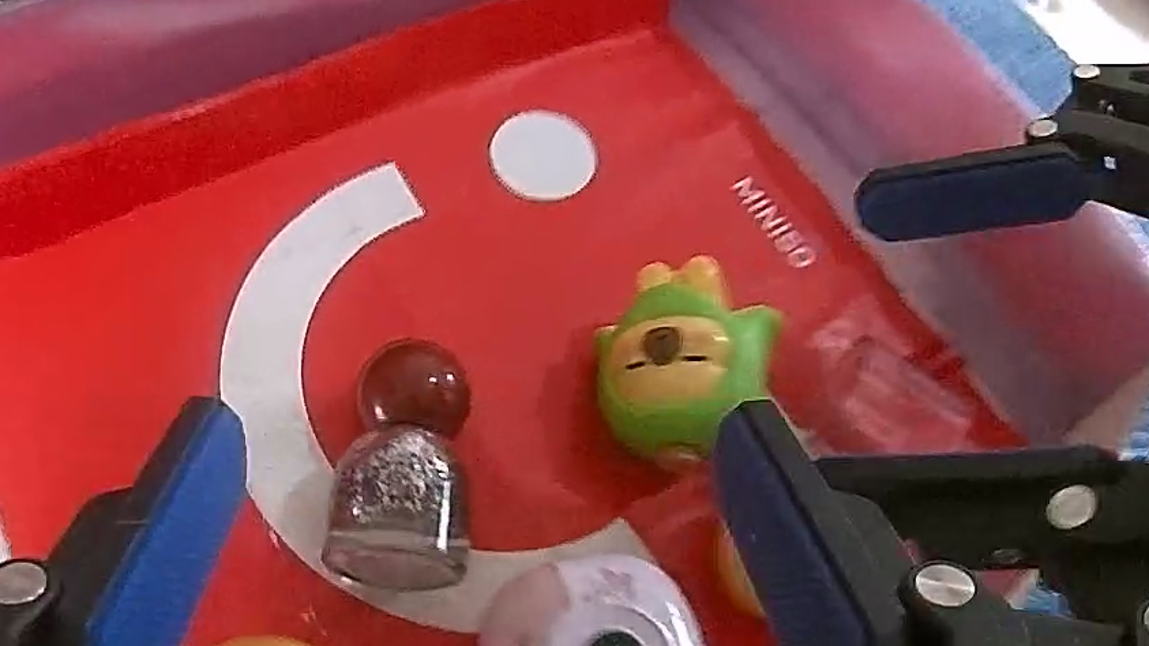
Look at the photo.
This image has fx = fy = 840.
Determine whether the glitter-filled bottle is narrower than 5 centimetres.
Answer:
yep
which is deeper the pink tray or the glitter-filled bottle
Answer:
the pink tray
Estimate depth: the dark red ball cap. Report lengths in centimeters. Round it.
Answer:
about 18 centimetres
